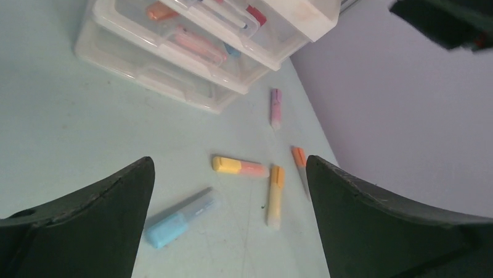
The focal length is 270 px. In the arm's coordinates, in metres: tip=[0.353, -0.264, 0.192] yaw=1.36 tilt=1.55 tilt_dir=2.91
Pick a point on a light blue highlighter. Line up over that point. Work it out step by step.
Light blue highlighter: pixel (169, 228)
Where the gripper would land: (106, 235)
Gap right in the picture ≈ 0.057 m
Gap up in the picture ≈ 0.015 m
Picture right, in the arm's axes = (cos(yaw), sin(yaw)) = (cos(1.36), sin(1.36)) = (0.209, 0.978)
Picture up, in the arm's axes = (-sin(yaw), cos(yaw)) = (-0.978, 0.209)
Move = gap right · picture right + gap up · picture up = 0.057 · (0.209, 0.978) + 0.015 · (-0.978, 0.209) = (-0.003, 0.059) m
Goal = tip + move = (0.353, -0.264) + (-0.003, 0.059) = (0.350, -0.205) m
Distance to move = √((-0.003)² + 0.059²) = 0.059 m
Already lined up (within 0.02 m)? 0.059 ≥ 0.02, so no
